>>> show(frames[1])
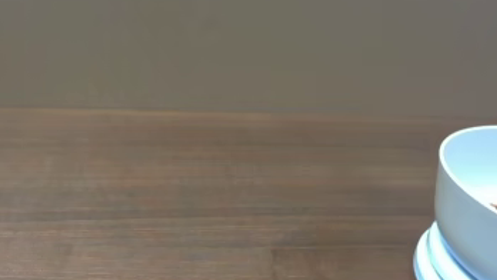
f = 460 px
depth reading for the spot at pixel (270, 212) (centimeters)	42.8
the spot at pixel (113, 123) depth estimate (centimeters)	56.3
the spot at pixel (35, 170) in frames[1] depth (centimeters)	44.6
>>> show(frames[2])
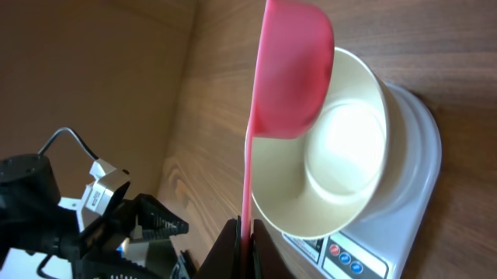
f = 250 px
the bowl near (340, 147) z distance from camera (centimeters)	26.4
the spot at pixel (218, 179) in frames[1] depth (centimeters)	47.0
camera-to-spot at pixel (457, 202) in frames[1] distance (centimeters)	29.8
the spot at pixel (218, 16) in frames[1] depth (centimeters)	57.2
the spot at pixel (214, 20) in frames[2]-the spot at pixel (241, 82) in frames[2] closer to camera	spot at pixel (241, 82) in frames[2]
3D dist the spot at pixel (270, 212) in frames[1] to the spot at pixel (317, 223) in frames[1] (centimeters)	4.2
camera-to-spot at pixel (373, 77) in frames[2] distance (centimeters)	16.4
